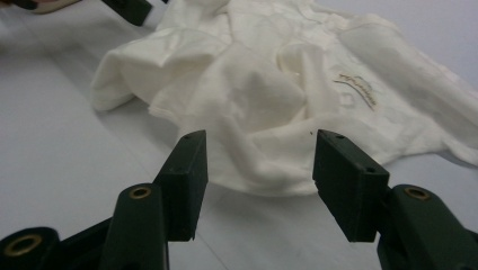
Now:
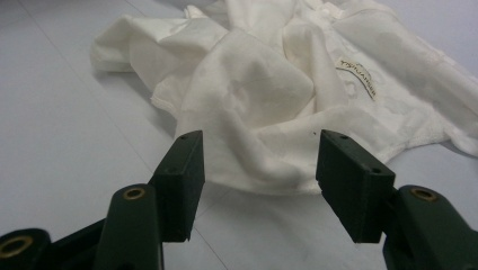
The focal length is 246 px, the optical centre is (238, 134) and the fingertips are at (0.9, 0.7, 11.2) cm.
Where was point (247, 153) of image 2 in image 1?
[243, 156]
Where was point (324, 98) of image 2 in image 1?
[313, 106]
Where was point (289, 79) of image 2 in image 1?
[283, 88]
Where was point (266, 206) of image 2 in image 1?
[262, 208]
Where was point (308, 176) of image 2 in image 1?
[299, 178]
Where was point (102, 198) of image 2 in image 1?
[108, 206]
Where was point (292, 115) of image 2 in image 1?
[285, 121]
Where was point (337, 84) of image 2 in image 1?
[326, 94]
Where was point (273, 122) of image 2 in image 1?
[267, 127]
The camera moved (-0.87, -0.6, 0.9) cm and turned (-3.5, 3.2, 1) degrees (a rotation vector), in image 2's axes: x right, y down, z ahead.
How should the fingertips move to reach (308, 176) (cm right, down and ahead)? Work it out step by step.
In image 1: (299, 178)
Lens distortion: small
With the camera's turn undone = (299, 178) rotated by (3.5, -3.2, -1) degrees = (285, 161)
Shift in x = 285 - 308 = -23 px
Pixels from centre = 285 - 238 = 47 px
Depth = (focal length * move right - pixels from centre * move ahead) / shift = (246 * (-0.87) - 47 * 0.9) / (-23) = (-214.02 - 42.3) / (-23) = -256.32 / (-23) = 11.1 cm
Right of the camera = (x - centre x) * depth / focal length = (308 - 238) * 11.1 / 246 = 3.2 cm
Down from the camera = (y - centre y) * depth / focal length = (176 - 134) * 11.1 / 246 = 1.9 cm
Offset = (right, down, depth) - fingertips = (3.2, 1.9, 11.1) - (0.9, 0.7, 11.2) = (2.3, 1.2, -0.1) cm
Between the fingers? maybe
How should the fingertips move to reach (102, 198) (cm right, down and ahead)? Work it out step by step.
In image 1: (108, 206)
Lens distortion: small
With the camera's turn undone = (108, 206) rotated by (3.5, -3.2, -1) degrees = (93, 194)
Shift in x = 93 - 102 = -9 px, too small to triangulate
Estimated depth: about 15.7 cm
Right of the camera = (x - centre x) * depth / focal length = (102 - 238) * 15.7 / 246 = -8.7 cm
Down from the camera = (y - centre y) * depth / focal length = (198 - 134) * 15.7 / 246 = 4.1 cm
Offset = (right, down, depth) - fingertips = (-8.7, 4.1, 15.7) - (0.9, 0.7, 11.2) = (-9.6, 3.4, 4.5) cm
Between the fingers? no
